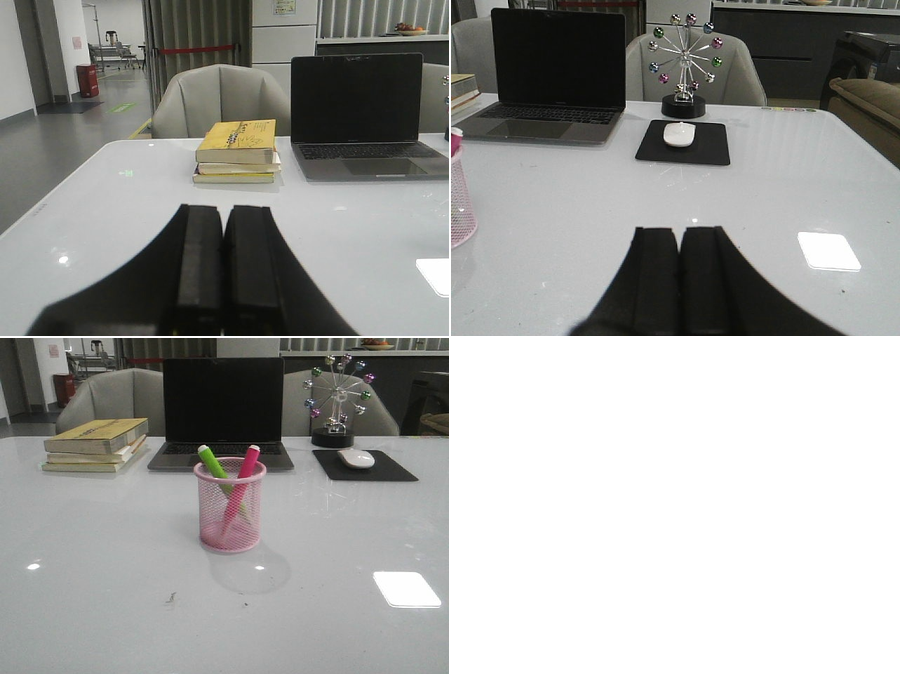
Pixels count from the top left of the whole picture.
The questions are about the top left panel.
**Question:** Let me know the depth of the laptop near 365,116.
A. 32 cm B. 51 cm C. 128 cm D. 80 cm
**Answer:** D. 80 cm

**Question:** Let me know the depth of the spot at 380,98.
A. 80 cm B. 143 cm
**Answer:** A. 80 cm

**Question:** Let me know the depth of the spot at 356,280.
A. 22 cm B. 39 cm
**Answer:** B. 39 cm

**Question:** Let me know the depth of the spot at 182,215.
A. 10 cm B. 5 cm
**Answer:** A. 10 cm

**Question:** Let me know the depth of the spot at 318,90.
A. 80 cm B. 40 cm
**Answer:** A. 80 cm

**Question:** Let me know the depth of the spot at 105,231.
A. 17 cm B. 51 cm C. 30 cm
**Answer:** B. 51 cm

